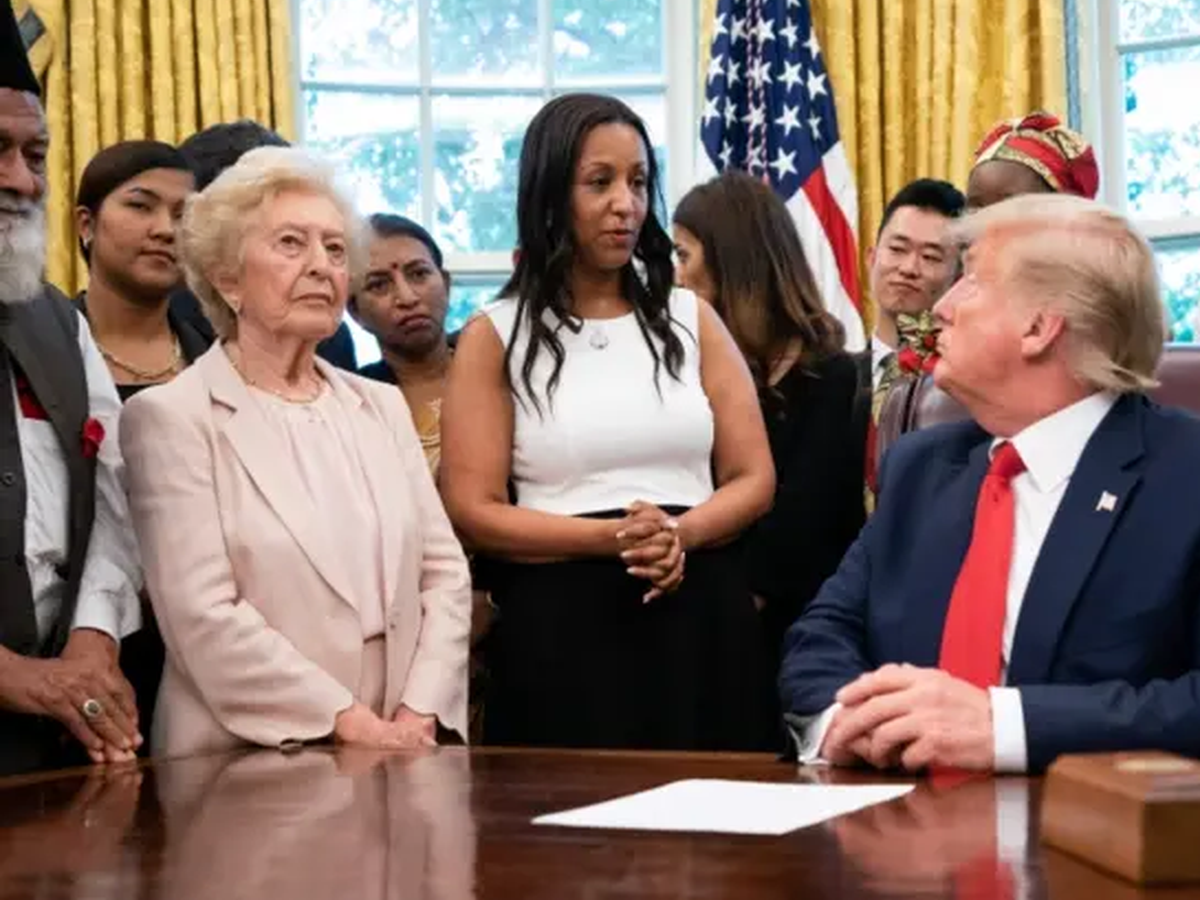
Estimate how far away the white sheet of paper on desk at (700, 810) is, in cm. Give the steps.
Opposite edges: (533, 822), (912, 784)
Physical size ≈ 32.8 cm
Size in pixels = sqrt((912 - 533)^2 + (822 - 784)^2) = 381 px
Focal length ≈ 1940 px
Depth = focal length * physical size / size in pixels = 1940 * 32.8 / 381 = 167.0 cm
